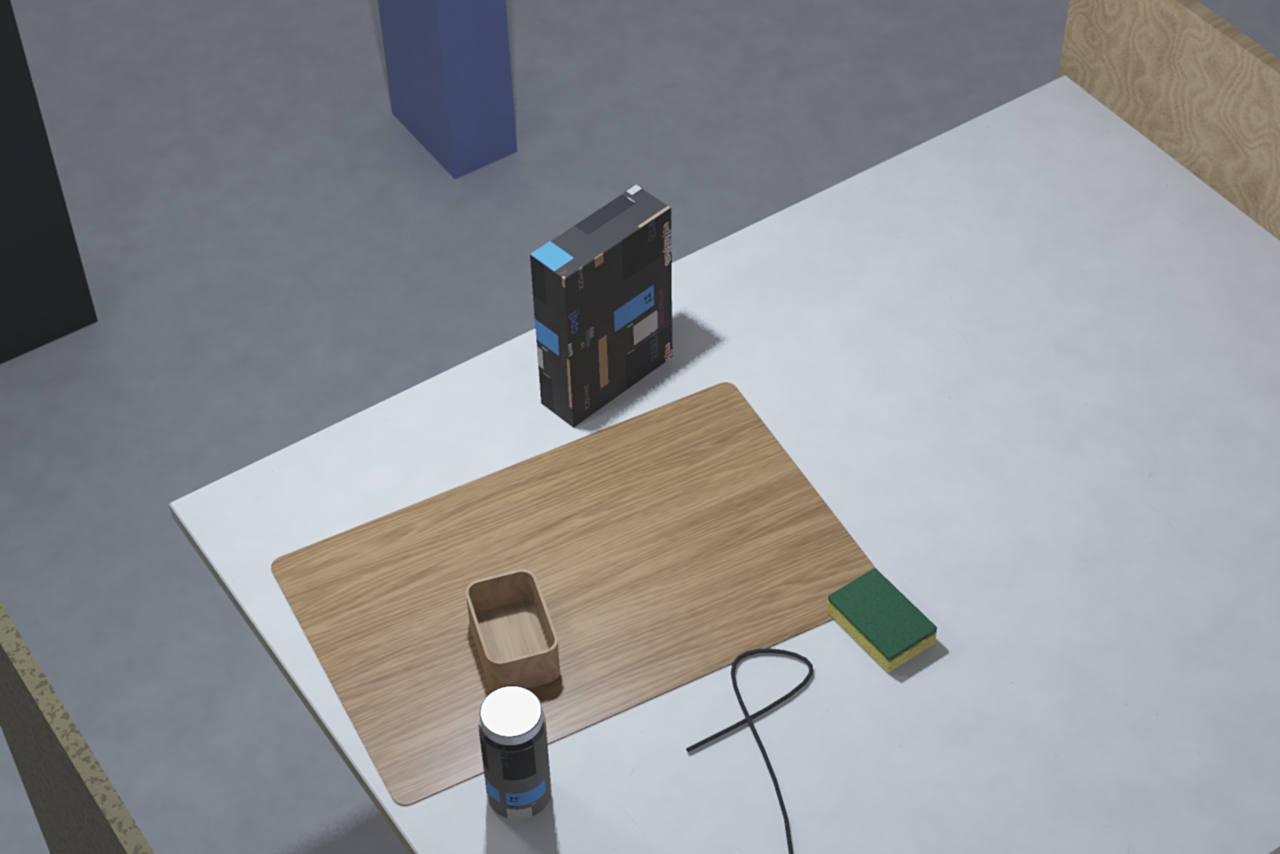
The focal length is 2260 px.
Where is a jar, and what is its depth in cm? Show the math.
Position in the image: (515, 753)
Endpoints: (482, 756), (547, 749)
Span in the image = sqrt((547 - 482)^2 + (756 - 749)^2) = 65 px
True span: about 6.3 cm
Distance = focal length * true span / span in the image = 2260 * 6.3 / 65 = 219.0 cm
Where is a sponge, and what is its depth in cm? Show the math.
Position in the image: (882, 619)
Endpoints: (847, 584), (916, 653)
Span in the image = sqrt((916 - 847)^2 + (653 - 584)^2) = 98 px
True span: about 10.6 cm
Distance = focal length * true span / span in the image = 2260 * 10.6 / 98 = 244.4 cm
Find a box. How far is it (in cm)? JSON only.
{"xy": [603, 304], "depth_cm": 249.3}
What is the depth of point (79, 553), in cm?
365.5
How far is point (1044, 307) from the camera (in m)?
2.706
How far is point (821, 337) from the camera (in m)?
2.679
